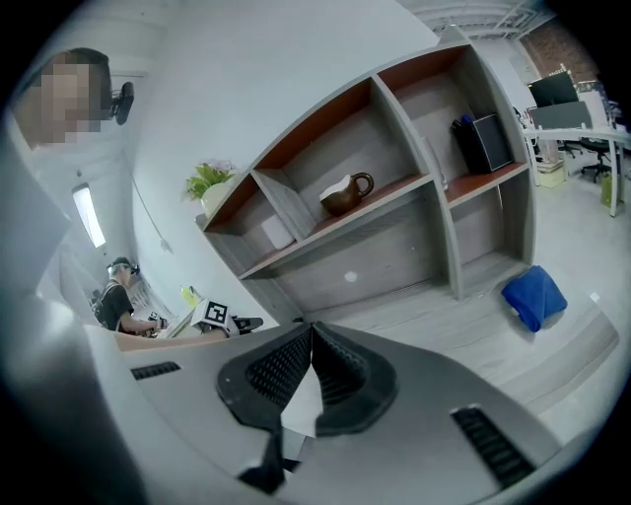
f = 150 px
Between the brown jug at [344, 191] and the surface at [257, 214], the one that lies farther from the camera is the surface at [257, 214].
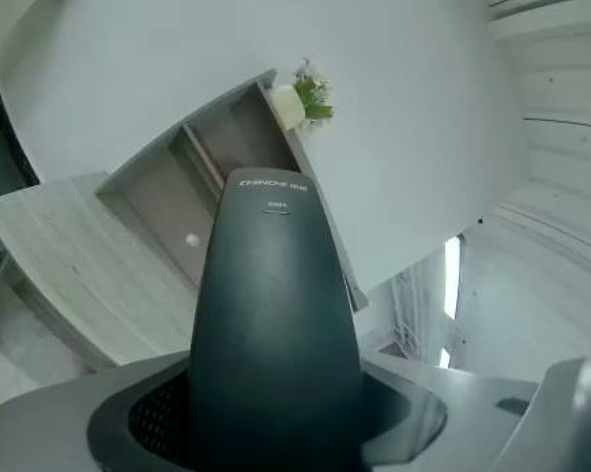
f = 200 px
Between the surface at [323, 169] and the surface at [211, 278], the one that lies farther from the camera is the surface at [323, 169].
